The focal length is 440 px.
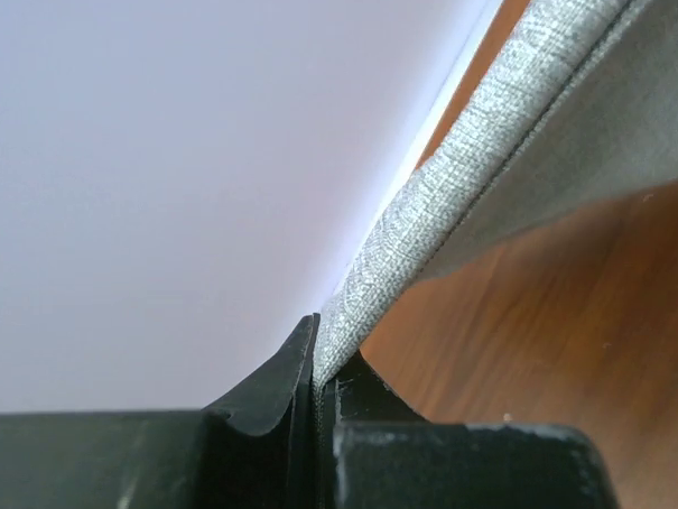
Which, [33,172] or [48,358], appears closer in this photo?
[33,172]

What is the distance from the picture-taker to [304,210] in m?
0.43

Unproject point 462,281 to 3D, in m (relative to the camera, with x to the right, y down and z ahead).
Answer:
(0.110, 0.024, 0.385)

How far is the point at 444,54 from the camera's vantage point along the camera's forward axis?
0.47 m

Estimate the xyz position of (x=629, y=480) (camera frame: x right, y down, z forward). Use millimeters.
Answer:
(180, 140, 262)

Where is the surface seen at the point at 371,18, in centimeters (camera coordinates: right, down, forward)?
(3.0, -21.7, 40.1)

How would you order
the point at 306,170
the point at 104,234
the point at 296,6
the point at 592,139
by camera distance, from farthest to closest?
the point at 306,170
the point at 296,6
the point at 104,234
the point at 592,139

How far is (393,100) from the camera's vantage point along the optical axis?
45.2 centimetres

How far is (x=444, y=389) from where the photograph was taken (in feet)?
1.19

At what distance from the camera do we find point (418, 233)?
7.7cm

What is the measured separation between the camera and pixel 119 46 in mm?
290

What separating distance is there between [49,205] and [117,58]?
0.356ft

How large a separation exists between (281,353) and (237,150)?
290 millimetres

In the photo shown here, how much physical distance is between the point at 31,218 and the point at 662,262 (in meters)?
0.43

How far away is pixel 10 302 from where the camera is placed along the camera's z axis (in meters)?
0.31

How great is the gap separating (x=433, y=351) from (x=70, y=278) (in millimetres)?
295

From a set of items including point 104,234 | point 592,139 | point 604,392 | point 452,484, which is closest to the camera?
point 452,484

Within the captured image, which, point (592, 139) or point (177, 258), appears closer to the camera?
point (592, 139)

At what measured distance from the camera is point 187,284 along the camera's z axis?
1.264 ft

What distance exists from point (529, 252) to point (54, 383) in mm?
394

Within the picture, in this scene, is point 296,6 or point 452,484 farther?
point 296,6

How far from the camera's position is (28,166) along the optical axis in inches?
11.17

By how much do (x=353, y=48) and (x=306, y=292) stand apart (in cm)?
24.6
